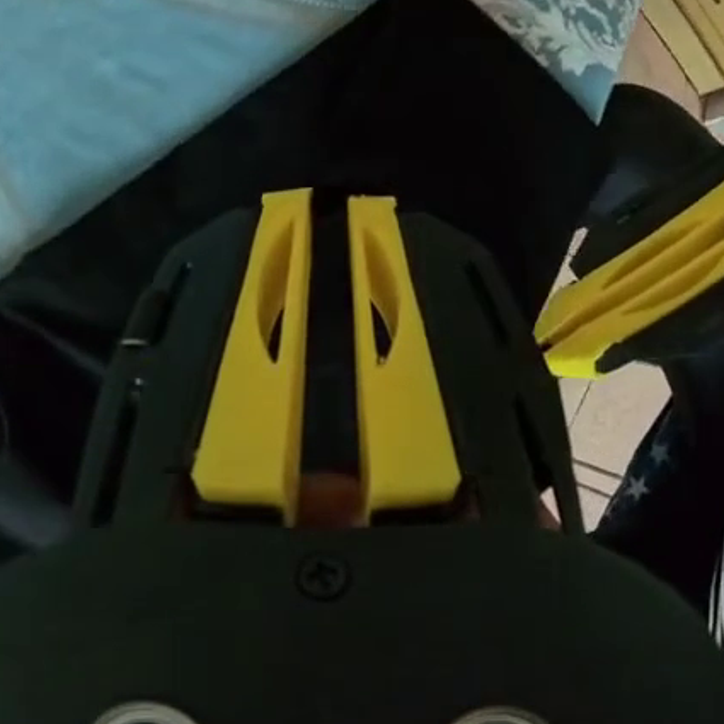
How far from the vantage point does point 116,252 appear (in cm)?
25.3

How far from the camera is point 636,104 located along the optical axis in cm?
41.6

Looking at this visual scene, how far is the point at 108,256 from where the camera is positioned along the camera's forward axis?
251 millimetres

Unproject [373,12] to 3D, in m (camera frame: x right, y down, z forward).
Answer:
(0.014, -0.262, 0.298)

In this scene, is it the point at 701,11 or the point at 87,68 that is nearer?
the point at 87,68

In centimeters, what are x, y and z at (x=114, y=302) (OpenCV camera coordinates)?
(-14.4, -2.9, 25.6)

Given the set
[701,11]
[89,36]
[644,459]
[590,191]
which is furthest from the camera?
[701,11]

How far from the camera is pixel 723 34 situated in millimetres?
1266

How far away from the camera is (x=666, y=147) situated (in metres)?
0.409

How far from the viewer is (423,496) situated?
72mm

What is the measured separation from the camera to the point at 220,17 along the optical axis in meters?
0.266

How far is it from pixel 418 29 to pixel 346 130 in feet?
0.375

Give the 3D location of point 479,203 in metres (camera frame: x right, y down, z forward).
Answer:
(0.094, -0.120, 0.355)

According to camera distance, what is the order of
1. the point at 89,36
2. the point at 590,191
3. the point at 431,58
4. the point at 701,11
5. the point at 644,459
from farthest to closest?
1. the point at 701,11
2. the point at 644,459
3. the point at 590,191
4. the point at 431,58
5. the point at 89,36

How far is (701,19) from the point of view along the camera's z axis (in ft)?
4.123

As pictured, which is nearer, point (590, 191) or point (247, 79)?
point (247, 79)

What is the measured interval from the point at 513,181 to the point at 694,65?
1.987 metres

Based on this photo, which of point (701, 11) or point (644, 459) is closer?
point (644, 459)

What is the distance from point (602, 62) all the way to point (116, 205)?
0.493m

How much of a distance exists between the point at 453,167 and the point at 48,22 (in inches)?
12.55

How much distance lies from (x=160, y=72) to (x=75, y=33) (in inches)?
2.72

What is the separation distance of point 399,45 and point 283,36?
91 mm

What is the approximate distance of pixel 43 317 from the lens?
0.791 ft
